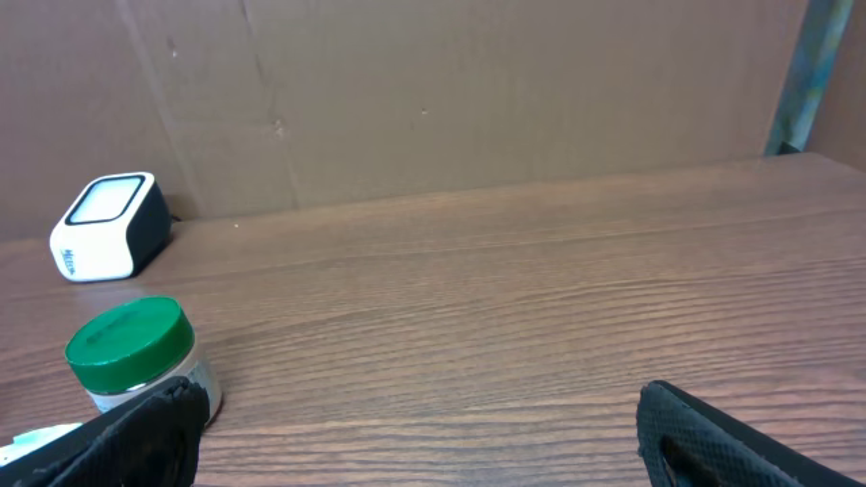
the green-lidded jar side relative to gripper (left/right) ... left
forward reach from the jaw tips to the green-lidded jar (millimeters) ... 135
